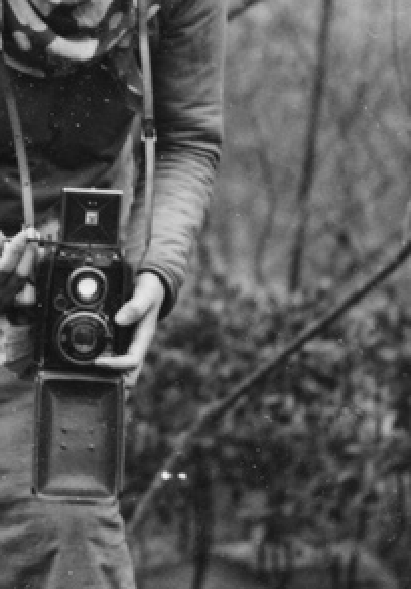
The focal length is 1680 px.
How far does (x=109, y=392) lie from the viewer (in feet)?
8.02

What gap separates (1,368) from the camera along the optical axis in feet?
8.50

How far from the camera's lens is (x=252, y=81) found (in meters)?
5.89

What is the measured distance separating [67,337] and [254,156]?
12.2 ft

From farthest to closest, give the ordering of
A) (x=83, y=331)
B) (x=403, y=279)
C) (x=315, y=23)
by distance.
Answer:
1. (x=315, y=23)
2. (x=403, y=279)
3. (x=83, y=331)

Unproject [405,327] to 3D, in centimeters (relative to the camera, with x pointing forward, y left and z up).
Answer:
(419, -50, -8)

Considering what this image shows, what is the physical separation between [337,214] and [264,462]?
149cm

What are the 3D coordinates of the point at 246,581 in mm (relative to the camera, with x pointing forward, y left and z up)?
(4591, -112, -782)

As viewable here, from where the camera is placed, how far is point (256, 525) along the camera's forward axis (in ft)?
14.1

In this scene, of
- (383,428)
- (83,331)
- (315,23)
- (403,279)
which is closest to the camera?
(83,331)

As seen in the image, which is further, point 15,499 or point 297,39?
point 297,39

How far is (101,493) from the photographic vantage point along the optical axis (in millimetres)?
2451

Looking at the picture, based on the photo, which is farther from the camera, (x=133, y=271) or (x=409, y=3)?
(x=409, y=3)

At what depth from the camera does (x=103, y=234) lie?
2409 millimetres

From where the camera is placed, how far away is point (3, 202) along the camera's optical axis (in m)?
2.63

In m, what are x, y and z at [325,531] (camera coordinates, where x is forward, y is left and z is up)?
(4.17, -0.30, -0.59)

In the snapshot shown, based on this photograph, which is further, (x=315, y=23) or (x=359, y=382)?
(x=315, y=23)

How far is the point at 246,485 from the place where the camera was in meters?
4.27

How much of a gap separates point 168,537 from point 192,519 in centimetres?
21

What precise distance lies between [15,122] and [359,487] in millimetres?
1867

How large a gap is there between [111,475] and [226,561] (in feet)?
7.50

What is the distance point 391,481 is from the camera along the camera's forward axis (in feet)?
13.5

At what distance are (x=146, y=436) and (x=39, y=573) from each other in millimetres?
1705
